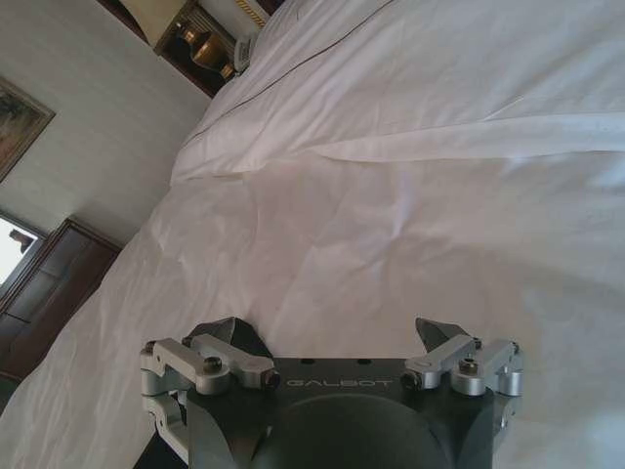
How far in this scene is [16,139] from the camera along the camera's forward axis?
2883mm

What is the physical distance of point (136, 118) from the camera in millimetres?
3259

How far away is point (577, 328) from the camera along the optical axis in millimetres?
208

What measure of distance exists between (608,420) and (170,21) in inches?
95.66

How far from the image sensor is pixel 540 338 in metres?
0.219

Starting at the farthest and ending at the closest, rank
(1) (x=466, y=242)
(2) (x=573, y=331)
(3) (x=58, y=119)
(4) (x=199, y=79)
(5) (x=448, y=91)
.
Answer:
(4) (x=199, y=79), (3) (x=58, y=119), (5) (x=448, y=91), (1) (x=466, y=242), (2) (x=573, y=331)

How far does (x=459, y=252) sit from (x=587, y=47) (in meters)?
0.163

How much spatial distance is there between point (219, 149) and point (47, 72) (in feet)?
9.211

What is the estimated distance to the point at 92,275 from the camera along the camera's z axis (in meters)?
2.814

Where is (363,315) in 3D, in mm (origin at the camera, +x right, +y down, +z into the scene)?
(49, 68, 336)

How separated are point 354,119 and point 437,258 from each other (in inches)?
8.77

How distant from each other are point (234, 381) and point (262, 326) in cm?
32.0

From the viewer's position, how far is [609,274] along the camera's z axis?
0.209 m

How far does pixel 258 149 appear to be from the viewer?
29.45 inches

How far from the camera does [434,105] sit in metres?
0.350

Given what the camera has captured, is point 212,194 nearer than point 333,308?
No

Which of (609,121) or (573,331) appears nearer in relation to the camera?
(573,331)

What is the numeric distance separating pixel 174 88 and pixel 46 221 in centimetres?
153.5

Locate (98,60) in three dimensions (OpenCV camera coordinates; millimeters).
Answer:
(-1702, -1442, 3080)

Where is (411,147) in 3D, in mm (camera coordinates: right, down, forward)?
(103, -90, 378)

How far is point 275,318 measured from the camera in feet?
1.397

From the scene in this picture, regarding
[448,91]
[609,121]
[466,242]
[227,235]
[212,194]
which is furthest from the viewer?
[212,194]

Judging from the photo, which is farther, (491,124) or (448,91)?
(448,91)
